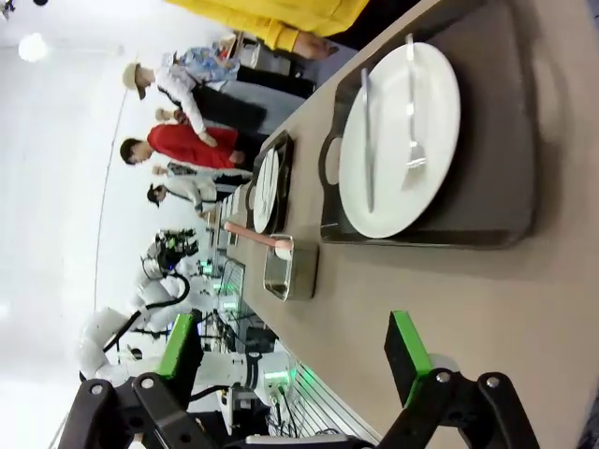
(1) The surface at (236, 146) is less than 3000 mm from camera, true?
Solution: yes
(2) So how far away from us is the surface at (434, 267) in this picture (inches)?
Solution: ~13.4 in
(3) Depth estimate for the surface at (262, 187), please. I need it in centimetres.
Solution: ~108.5 cm
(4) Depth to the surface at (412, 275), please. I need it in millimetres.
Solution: ~376 mm
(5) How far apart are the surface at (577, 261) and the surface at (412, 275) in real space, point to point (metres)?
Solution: ~0.204 m
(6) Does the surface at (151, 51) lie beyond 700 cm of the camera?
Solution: no
